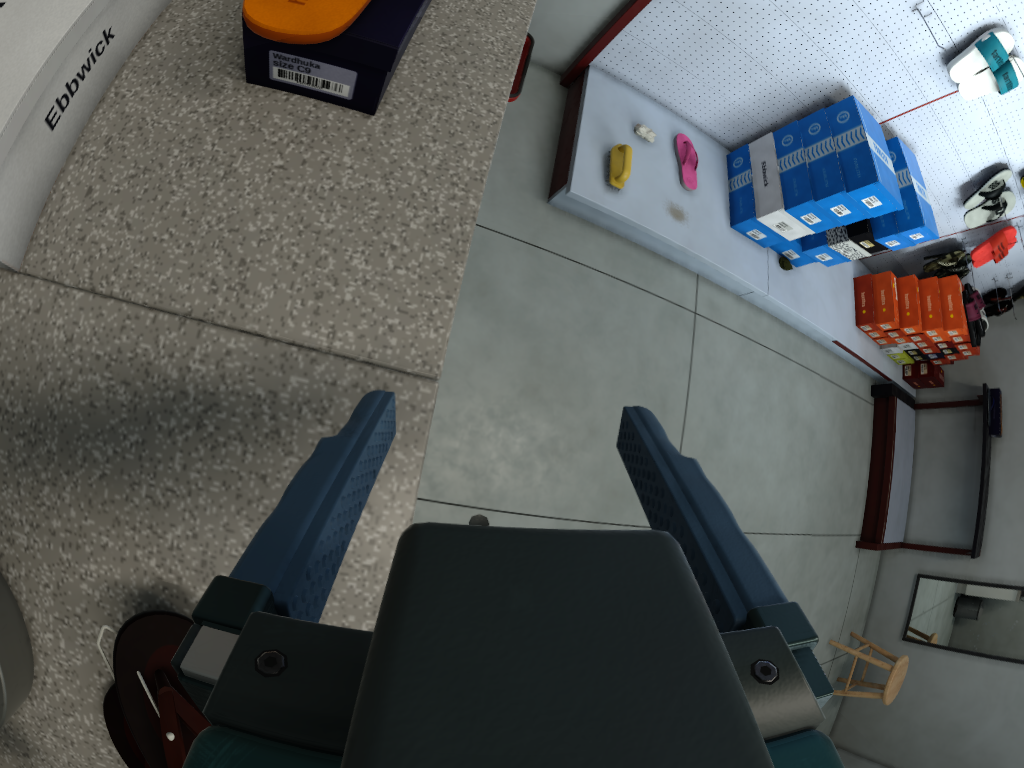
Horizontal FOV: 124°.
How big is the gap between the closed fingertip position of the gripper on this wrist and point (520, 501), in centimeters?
112.7

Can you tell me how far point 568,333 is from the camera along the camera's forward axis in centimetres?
135.4

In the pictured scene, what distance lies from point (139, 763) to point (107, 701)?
53mm

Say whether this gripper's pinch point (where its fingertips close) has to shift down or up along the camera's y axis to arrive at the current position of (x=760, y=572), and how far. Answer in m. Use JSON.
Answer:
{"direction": "down", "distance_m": 0.027}

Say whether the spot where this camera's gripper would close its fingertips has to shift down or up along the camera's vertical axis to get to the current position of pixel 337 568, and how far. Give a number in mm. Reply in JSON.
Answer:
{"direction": "down", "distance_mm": 30}

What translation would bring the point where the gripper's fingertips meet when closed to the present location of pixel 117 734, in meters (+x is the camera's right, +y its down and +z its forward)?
(-0.255, 0.215, -0.001)

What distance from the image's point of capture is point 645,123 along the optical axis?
1377mm

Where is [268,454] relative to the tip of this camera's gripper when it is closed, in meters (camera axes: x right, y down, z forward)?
(-0.141, 0.028, 0.080)

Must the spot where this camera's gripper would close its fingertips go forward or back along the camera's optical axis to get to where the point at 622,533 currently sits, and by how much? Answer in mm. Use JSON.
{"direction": "back", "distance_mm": 119}

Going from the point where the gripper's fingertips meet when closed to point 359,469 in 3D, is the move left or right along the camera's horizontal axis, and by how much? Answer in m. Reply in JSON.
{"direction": "left", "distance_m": 0.039}

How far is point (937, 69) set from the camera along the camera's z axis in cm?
78.1

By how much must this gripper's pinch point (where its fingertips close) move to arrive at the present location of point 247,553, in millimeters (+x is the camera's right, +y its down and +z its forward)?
(-51, 21, -89)

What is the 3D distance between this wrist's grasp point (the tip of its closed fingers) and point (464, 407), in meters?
1.050

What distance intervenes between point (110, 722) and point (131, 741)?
0.019m

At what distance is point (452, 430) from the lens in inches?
46.94

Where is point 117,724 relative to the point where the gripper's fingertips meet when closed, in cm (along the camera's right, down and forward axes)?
(-25.3, 20.6, 0.1)

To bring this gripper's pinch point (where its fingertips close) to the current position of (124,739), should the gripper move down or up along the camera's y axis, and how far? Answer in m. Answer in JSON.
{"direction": "down", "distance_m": 0.219}

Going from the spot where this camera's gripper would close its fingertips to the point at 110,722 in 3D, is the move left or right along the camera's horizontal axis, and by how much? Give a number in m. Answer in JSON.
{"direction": "left", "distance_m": 0.257}

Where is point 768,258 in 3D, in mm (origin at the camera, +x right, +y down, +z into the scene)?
(979, -479, 1579)
